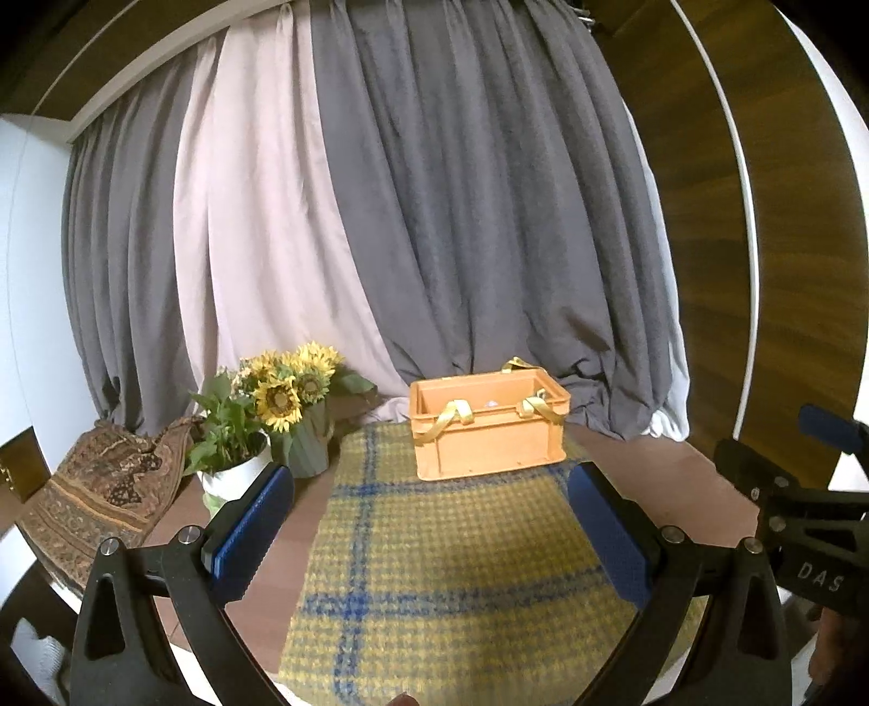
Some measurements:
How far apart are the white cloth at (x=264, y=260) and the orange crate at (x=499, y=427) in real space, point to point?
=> Somewhere around 60.9 cm.
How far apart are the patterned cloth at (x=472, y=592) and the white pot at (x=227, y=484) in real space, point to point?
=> Somewhere around 37.5 cm.
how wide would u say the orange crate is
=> Approximately 27.2 cm.
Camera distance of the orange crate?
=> Approximately 57.7 cm.
